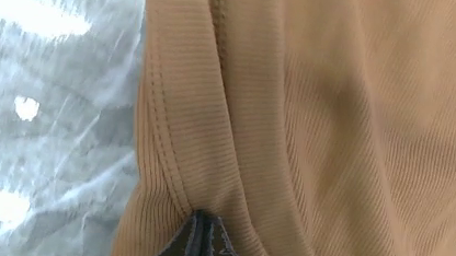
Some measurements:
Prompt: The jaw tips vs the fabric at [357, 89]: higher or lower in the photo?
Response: lower

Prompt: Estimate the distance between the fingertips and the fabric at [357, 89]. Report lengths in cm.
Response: 7.3

